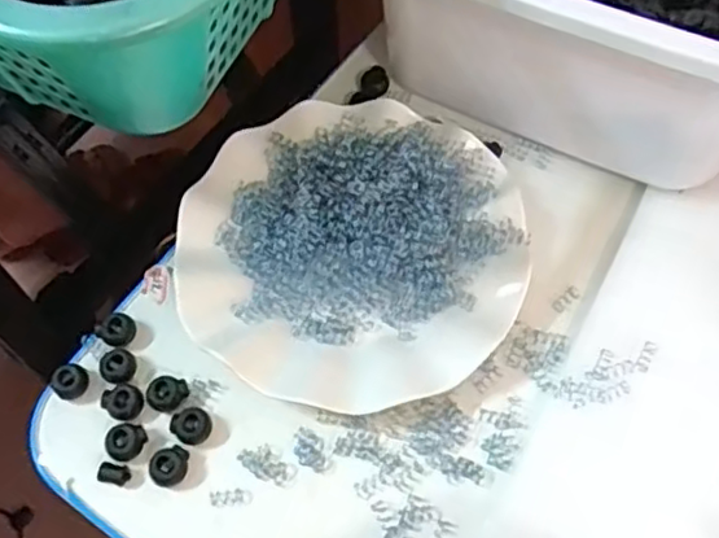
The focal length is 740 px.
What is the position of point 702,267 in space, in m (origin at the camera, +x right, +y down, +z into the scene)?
(0.188, -0.001, 0.407)

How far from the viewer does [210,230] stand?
40.4cm

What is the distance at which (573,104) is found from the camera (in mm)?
410

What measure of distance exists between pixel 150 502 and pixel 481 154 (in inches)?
9.94

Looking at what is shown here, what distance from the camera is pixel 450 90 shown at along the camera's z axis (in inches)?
17.69

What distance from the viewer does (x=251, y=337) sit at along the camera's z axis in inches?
14.97

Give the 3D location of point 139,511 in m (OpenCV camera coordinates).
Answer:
(-0.105, 0.115, 0.356)

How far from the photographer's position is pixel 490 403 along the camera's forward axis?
0.38 m

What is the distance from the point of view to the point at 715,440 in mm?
359

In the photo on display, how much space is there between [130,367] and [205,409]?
0.146ft

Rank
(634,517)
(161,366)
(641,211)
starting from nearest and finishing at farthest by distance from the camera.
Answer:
(634,517), (161,366), (641,211)

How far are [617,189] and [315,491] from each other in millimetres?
246

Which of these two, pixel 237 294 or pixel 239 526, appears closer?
pixel 239 526

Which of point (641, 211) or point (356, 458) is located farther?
point (641, 211)

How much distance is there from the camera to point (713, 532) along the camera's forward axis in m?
0.34

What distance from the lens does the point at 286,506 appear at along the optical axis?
35.4 cm

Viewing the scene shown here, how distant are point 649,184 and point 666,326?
3.58 inches

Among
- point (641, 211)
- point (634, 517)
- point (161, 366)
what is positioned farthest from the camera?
point (641, 211)

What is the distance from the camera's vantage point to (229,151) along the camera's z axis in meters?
0.42

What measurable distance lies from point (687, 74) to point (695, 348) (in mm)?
137

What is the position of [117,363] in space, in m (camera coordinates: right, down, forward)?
(-0.122, 0.048, 0.375)

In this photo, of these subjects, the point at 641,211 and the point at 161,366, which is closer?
the point at 161,366
